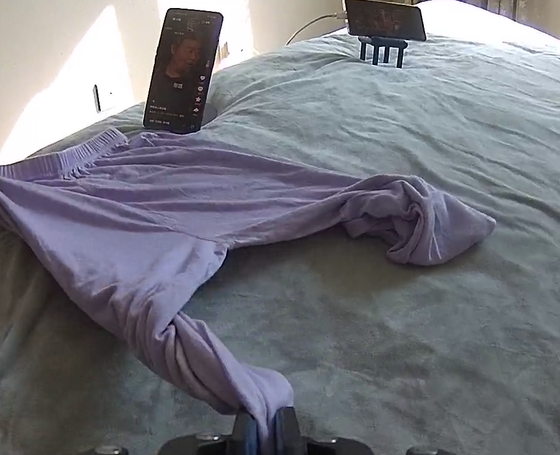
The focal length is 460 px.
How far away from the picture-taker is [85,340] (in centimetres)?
28.2

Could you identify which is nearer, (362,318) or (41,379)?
(41,379)

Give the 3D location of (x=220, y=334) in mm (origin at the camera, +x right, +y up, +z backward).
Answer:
(-39, -71, -298)

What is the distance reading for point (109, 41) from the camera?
119.1 centimetres

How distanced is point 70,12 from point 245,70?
0.675 meters

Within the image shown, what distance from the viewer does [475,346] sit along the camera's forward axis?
278 millimetres

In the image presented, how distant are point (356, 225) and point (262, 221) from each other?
0.248 feet

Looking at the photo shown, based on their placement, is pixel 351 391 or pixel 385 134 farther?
pixel 385 134

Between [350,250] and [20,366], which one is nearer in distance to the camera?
[20,366]

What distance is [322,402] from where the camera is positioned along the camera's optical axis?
25.1 cm

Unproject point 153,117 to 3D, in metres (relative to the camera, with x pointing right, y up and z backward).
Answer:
(-0.161, 0.146, -0.570)

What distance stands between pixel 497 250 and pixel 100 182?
0.374 metres

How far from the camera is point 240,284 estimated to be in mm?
338

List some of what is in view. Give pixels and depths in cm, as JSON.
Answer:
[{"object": "phone", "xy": [182, 71], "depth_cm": 55.6}, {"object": "grey bed", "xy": [479, 316], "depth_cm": 30.1}]

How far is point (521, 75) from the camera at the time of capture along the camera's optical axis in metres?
0.812

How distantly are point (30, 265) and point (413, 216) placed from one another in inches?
12.15

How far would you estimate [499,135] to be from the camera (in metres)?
0.550

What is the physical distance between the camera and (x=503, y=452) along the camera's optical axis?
0.701 feet
